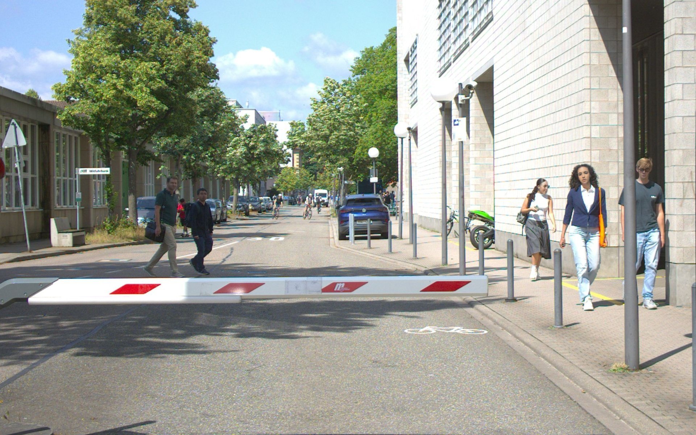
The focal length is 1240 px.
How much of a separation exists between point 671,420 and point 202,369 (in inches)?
162

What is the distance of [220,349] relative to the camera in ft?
38.8

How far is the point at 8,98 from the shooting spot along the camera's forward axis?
38.5 metres

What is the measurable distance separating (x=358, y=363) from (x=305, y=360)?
469 millimetres

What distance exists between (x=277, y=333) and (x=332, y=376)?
127 inches

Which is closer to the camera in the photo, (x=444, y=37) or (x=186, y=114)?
(x=186, y=114)

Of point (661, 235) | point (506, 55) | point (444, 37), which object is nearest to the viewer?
point (661, 235)

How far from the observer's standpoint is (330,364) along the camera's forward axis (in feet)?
35.9

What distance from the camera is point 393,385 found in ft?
32.0

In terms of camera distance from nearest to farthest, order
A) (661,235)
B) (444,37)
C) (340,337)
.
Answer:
(340,337), (661,235), (444,37)

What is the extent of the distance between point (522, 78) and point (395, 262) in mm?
5182

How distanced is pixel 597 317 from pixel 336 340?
358cm

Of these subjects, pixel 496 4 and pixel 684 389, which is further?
pixel 496 4

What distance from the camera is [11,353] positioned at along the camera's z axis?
11.4 m

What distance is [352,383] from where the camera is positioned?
387 inches

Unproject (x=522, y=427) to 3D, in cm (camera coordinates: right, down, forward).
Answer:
(116, 140, 816)

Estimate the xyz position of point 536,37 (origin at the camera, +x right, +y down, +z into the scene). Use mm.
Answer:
(4121, -3769, 26778)

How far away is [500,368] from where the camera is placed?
1067 centimetres

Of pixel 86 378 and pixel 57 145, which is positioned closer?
pixel 86 378

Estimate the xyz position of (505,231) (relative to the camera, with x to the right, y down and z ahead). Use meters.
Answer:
(4.07, 0.46, 31.55)

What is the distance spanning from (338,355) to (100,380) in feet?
8.08

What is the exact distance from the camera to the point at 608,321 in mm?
14064

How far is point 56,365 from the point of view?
10636 mm
